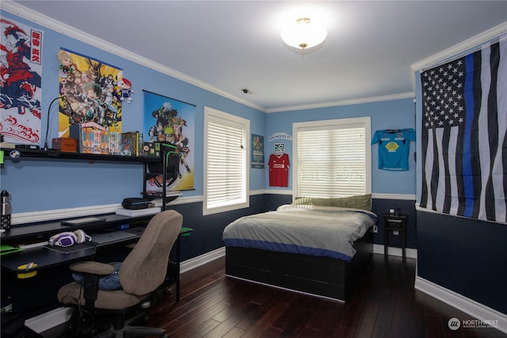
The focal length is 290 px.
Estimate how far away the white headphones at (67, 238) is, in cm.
215.6
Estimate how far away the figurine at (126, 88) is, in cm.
313.1
